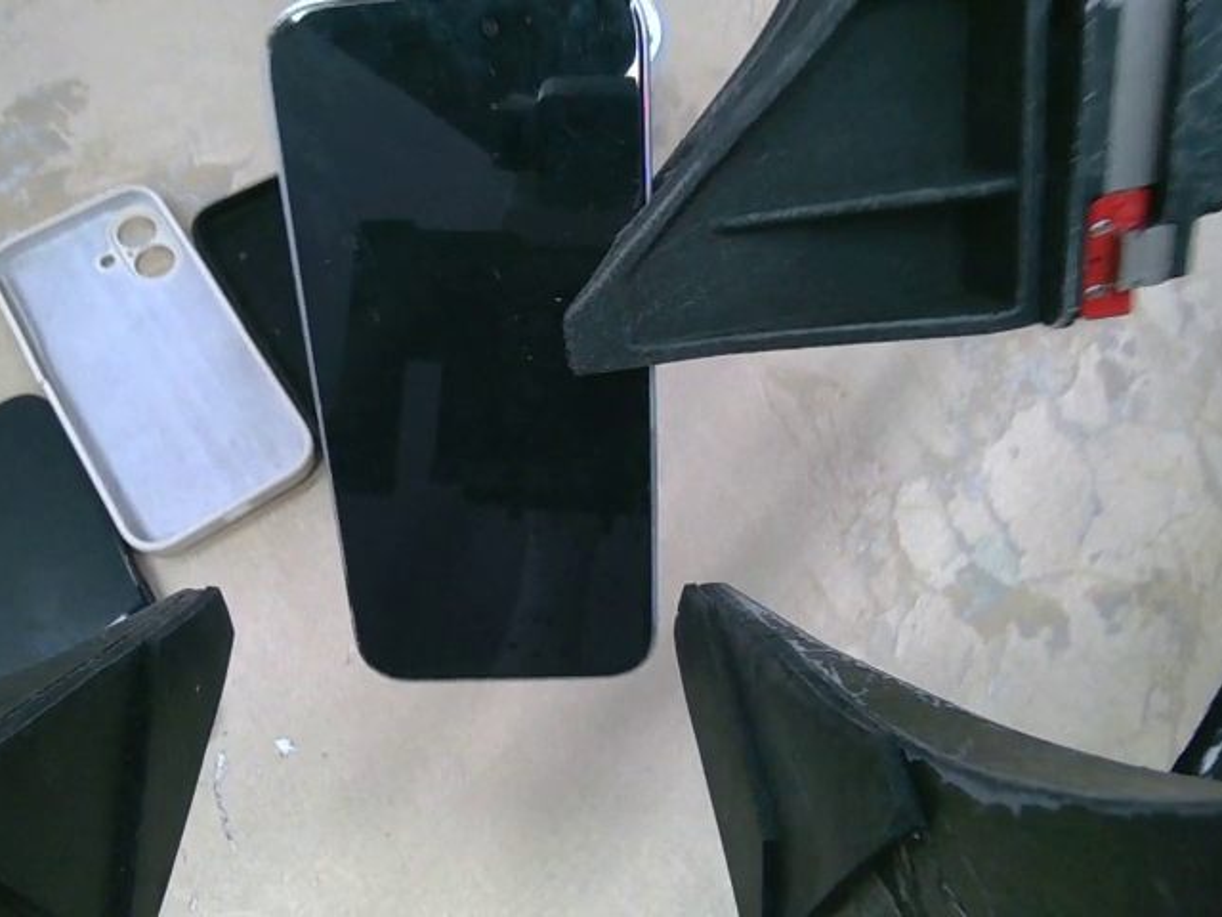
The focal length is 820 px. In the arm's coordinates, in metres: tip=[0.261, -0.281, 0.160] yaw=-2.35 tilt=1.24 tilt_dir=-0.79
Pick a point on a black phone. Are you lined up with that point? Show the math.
Black phone: pixel (18, 577)
Where the gripper would land if lowered vertically: (457, 648)
Offset right in the image ≈ -0.152 m
Offset up in the image ≈ 0.041 m
Image right, in the arm's axes = (cos(yaw), sin(yaw)) = (cos(-2.35), sin(-2.35)) = (-0.703, -0.711)
Image up, in the arm's axes = (-sin(yaw), cos(yaw)) = (0.711, -0.703)
Move = offset right × image right + offset up × image up = -0.152 × (-0.703, -0.711) + 0.041 × (0.711, -0.703) = (0.136, 0.079) m
New position = tip + move = (0.261, -0.281) + (0.136, 0.079) = (0.397, -0.202) m
Length of the move = √(0.136² + 0.079²) = 0.157 m
Lined up (within 0.02 m)? 0.157 ≥ 0.02, so no
